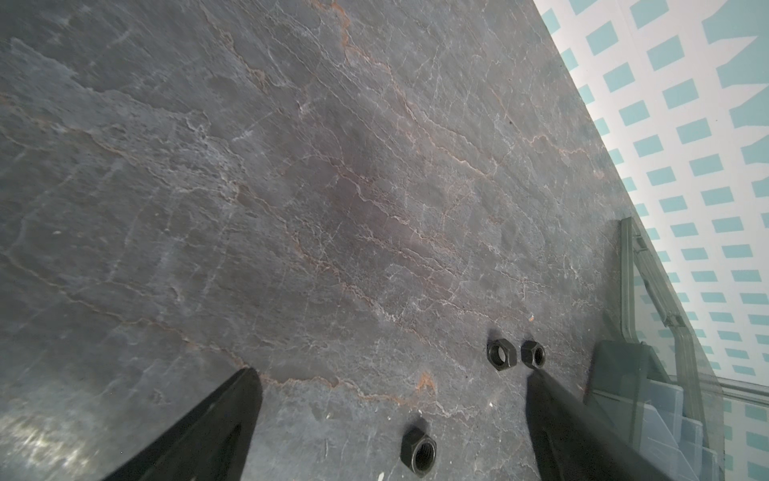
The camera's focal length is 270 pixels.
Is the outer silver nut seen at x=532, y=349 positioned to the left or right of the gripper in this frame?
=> Right.
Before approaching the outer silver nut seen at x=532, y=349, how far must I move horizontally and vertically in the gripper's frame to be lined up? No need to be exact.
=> 13 cm right, then 11 cm down.
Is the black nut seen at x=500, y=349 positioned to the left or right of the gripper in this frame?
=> Right.
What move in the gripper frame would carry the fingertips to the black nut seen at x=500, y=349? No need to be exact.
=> 10 cm right, then 10 cm down, then 10 cm forward.
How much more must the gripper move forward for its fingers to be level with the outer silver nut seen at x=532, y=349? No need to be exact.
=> Approximately 11 cm.
